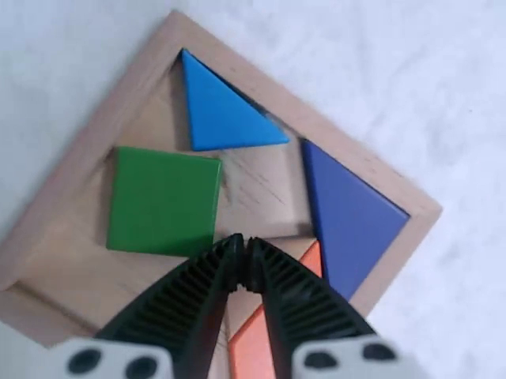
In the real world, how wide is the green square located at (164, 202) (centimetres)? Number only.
4
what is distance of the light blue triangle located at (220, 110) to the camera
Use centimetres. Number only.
13
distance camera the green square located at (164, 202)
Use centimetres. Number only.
13
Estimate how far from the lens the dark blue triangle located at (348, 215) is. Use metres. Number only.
0.13
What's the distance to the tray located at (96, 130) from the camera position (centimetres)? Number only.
13
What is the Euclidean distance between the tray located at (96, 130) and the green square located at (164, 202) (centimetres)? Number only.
4
